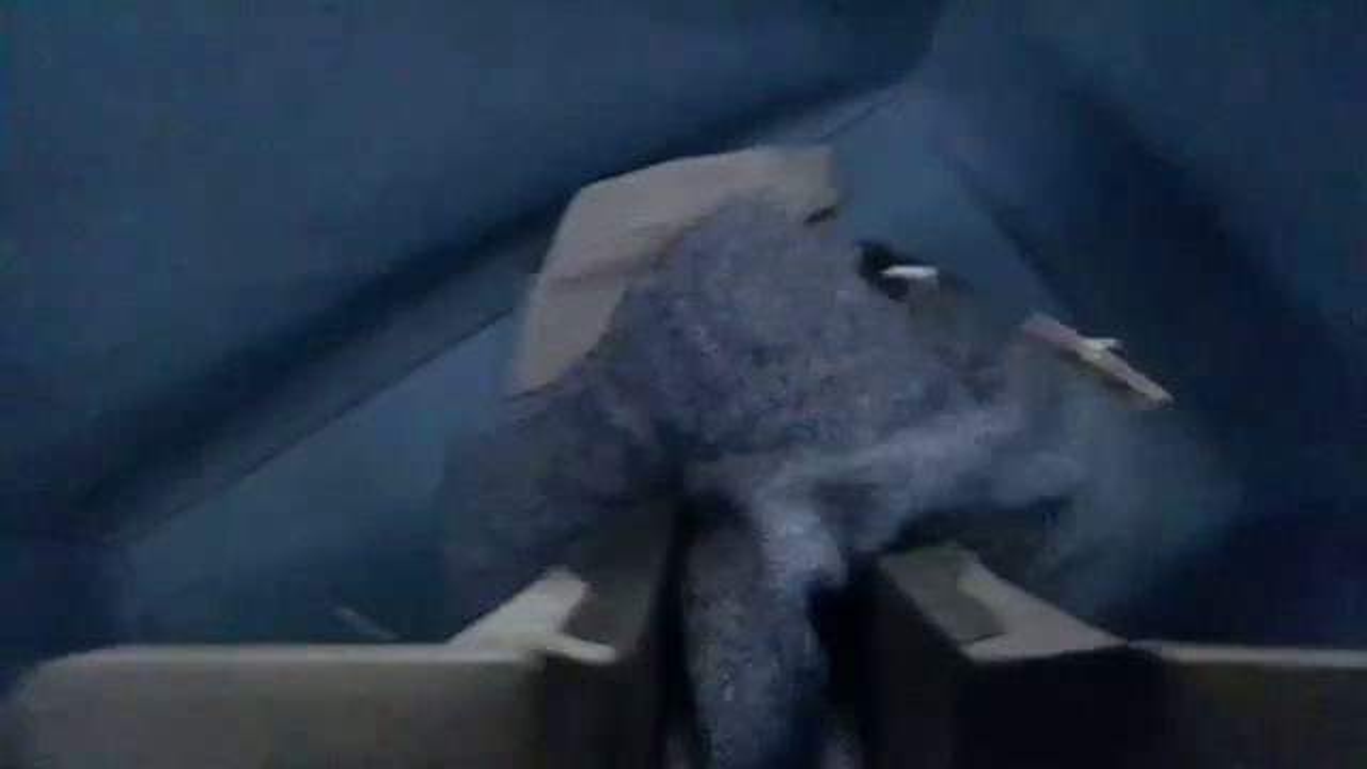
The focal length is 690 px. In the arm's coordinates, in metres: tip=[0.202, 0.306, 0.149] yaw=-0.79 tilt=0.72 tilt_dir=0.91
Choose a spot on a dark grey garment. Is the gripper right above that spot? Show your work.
Dark grey garment: at (791, 458)
Going straight down, the gripper lands at: (752, 511)
Error right in the picture ≈ 0.006 m
Error up in the picture ≈ 0.003 m
Picture right, in the arm's axes = (cos(yaw), sin(yaw)) = (cos(-0.79), sin(-0.79)) = (0.704, -0.710)
Picture up, in the arm's axes = (-sin(yaw), cos(yaw)) = (0.710, 0.704)
Move = error right × picture right + error up × picture up = 0.006 × (0.704, -0.710) + 0.003 × (0.710, 0.704) = (0.006, -0.002) m
New position = tip + move = (0.202, 0.306) + (0.006, -0.002) = (0.208, 0.304) m
Distance to move = √(0.006² + (-0.002)²) = 0.006 m
Lined up (within 0.02 m)? 0.006 < 0.02, so yes
